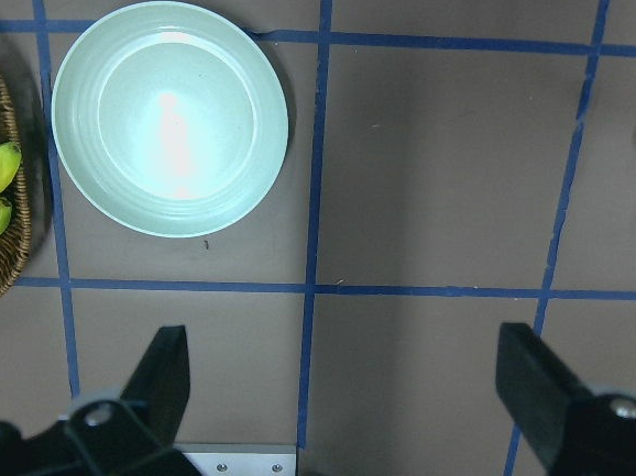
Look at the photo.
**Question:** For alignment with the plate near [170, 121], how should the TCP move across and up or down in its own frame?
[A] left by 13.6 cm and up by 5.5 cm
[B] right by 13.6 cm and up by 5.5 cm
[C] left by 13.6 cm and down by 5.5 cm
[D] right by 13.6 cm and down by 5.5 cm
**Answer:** A

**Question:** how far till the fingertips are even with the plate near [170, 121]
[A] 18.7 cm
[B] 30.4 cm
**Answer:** B

